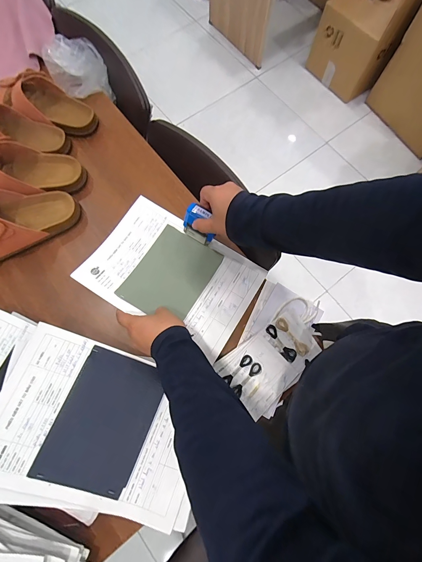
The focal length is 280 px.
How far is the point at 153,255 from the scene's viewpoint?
0.532m

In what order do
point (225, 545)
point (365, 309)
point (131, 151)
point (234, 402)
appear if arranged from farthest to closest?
point (365, 309) > point (131, 151) > point (234, 402) > point (225, 545)

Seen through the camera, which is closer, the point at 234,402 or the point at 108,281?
the point at 234,402

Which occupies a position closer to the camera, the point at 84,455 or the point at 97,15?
the point at 84,455

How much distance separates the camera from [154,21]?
59.21 inches

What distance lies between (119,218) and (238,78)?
58.21 inches

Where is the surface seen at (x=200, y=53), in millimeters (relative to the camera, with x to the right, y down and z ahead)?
(-58, -1287, 1566)

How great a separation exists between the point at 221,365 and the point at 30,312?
0.353 m

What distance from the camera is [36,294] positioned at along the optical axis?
50.7 centimetres

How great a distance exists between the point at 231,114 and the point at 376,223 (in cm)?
144.7

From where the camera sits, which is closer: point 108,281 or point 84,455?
point 84,455

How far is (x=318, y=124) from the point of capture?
4.863 feet

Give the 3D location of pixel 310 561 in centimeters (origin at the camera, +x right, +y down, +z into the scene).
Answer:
(6.4, 17.9, 17.6)

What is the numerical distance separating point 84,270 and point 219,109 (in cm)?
135.0

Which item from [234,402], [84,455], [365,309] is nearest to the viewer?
[234,402]

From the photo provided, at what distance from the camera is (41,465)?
0.386m

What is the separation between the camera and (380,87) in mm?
1339

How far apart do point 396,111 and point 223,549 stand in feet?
6.048

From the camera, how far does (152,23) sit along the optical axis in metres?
1.503

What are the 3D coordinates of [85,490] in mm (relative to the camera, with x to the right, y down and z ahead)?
(-179, 298, 393)

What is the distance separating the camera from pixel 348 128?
1470 millimetres

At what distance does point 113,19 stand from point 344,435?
2044 mm

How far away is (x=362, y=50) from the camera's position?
134.5cm
